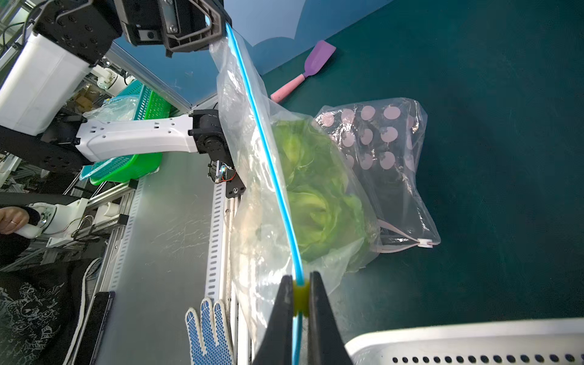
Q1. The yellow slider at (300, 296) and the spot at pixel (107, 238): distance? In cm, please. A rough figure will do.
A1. 98

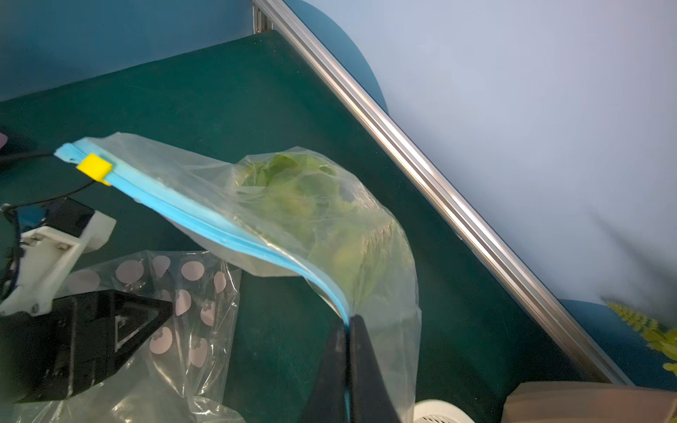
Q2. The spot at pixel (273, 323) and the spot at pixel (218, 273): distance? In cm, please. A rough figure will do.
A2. 10

